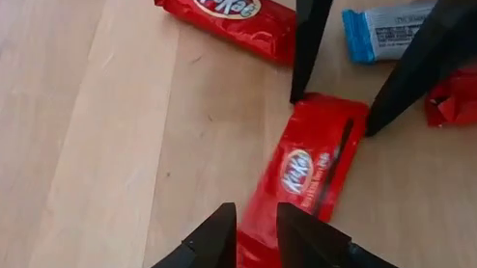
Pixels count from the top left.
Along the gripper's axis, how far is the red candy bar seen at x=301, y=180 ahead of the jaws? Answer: About 0.9 inches, forward only.
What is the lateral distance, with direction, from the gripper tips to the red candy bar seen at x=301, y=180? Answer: Something like 0.8 inches to the right.
